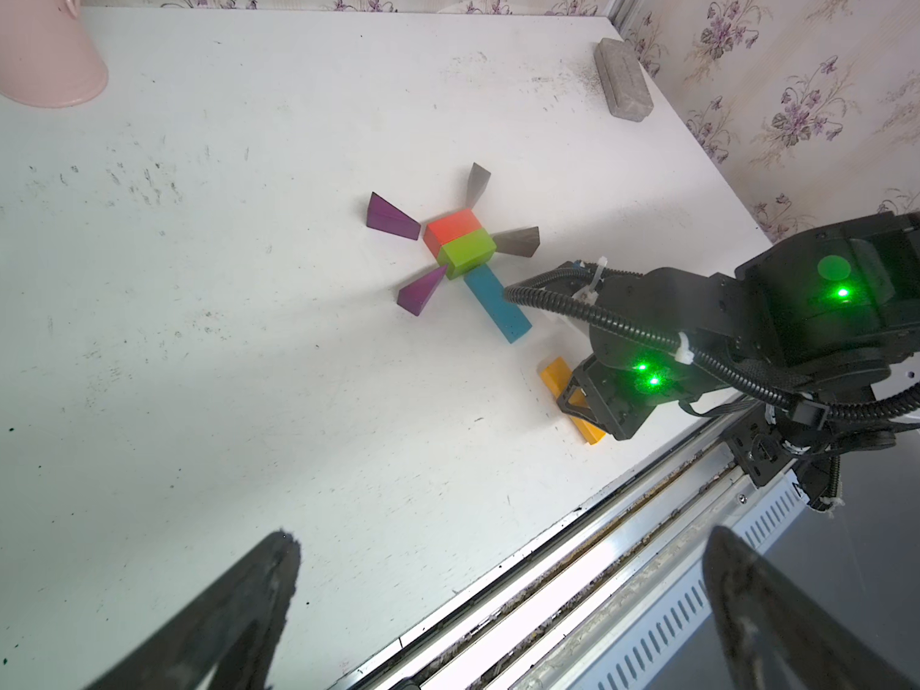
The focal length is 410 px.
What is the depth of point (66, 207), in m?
0.374
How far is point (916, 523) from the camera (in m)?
0.555
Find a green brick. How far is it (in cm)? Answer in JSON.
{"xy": [461, 255], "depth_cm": 45.9}
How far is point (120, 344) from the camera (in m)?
0.345
